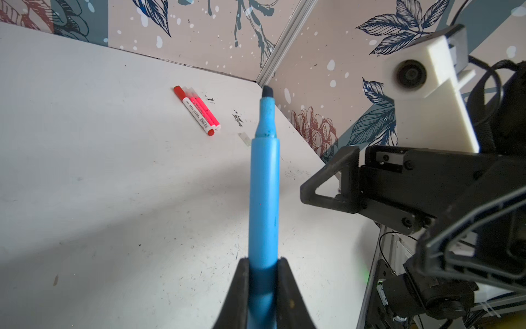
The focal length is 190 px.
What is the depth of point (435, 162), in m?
0.136
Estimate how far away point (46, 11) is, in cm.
35.3
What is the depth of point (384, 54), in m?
0.571
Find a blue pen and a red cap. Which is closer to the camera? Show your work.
Blue pen: at (263, 222), depth ~ 8.5 cm
Red cap: at (178, 89), depth ~ 43.5 cm
Comparison: 8.5 < 43.5
Closer: blue pen
